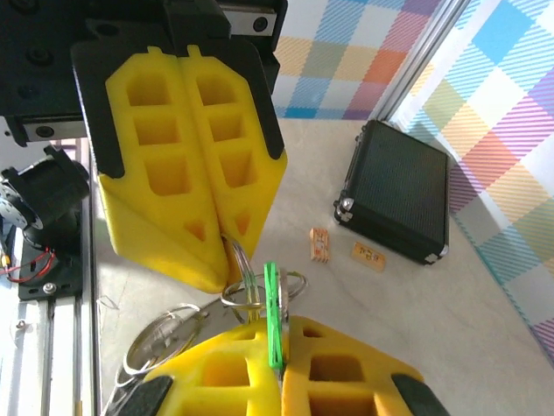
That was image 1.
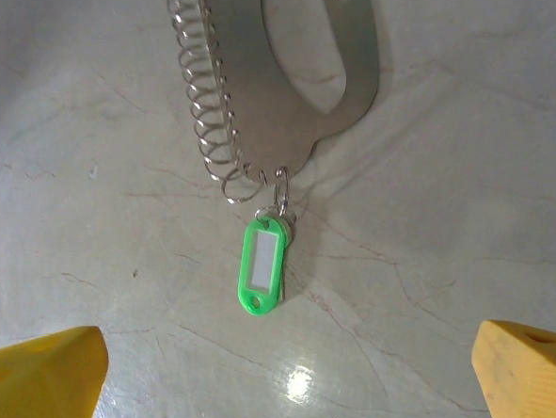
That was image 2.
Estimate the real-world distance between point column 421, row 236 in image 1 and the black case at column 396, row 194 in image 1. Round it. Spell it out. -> nine centimetres
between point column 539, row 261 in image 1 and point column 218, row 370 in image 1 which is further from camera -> point column 539, row 261 in image 1
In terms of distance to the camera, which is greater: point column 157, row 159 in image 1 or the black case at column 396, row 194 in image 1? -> the black case at column 396, row 194 in image 1
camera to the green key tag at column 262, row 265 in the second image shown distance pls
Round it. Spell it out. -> eighteen centimetres
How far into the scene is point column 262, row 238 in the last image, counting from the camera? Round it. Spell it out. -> eighteen centimetres
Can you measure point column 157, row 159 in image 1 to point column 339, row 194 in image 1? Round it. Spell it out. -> sixty-three centimetres
